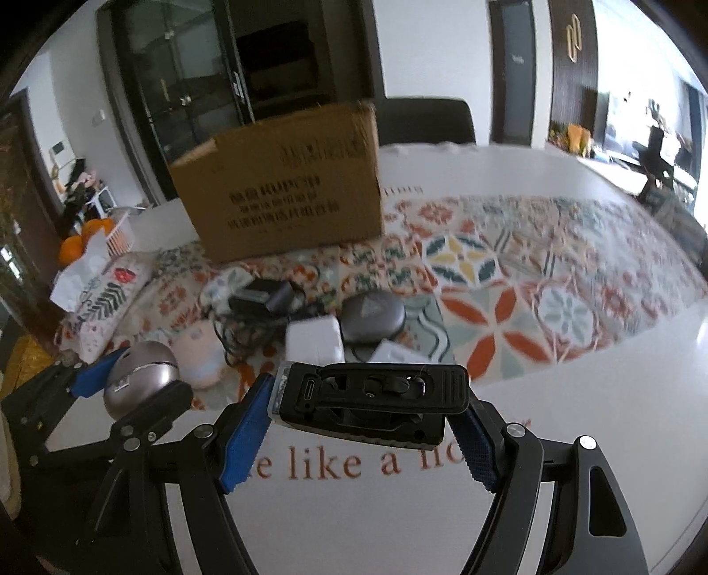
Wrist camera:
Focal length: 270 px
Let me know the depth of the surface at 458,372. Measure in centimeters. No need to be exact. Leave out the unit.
8
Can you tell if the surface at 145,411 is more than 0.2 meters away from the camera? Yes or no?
No
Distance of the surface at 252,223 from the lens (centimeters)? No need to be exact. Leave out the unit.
29
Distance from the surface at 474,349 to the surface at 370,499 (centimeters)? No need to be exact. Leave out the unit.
14
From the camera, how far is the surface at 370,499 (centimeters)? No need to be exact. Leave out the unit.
15
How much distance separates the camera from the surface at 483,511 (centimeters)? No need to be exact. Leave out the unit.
13
